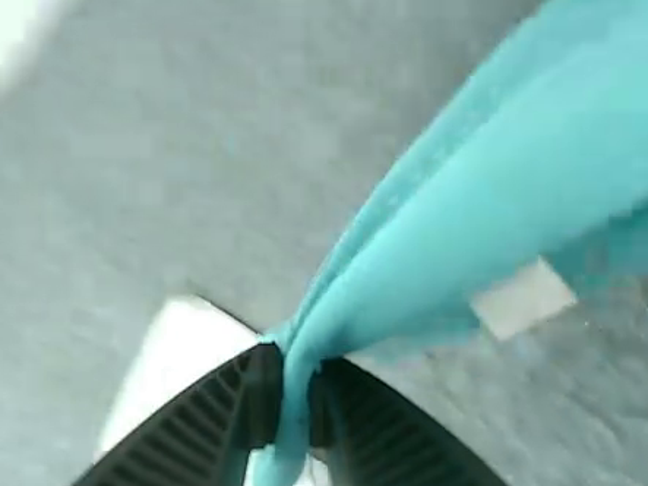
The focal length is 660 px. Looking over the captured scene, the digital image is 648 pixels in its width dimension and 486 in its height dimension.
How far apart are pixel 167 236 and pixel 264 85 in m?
0.084

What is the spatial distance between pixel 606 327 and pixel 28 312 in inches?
10.66

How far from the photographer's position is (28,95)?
340mm

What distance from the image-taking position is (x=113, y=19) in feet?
1.065

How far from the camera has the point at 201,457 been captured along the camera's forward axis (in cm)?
9.9

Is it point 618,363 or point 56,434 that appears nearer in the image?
point 618,363

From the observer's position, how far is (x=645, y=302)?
23.7cm

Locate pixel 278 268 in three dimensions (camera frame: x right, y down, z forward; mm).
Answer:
(-20, 11, 295)

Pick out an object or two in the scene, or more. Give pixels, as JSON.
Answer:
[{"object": "teal shirt", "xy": [547, 208]}]

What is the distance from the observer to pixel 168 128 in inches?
12.37

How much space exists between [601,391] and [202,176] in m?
0.190

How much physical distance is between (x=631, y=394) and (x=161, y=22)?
0.256m

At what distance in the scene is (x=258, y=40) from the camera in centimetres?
30.0

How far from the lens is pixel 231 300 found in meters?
0.300

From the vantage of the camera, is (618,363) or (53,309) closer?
(618,363)

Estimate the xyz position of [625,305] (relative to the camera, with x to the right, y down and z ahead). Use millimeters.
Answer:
(107, 22, 239)

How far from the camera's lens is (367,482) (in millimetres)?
96
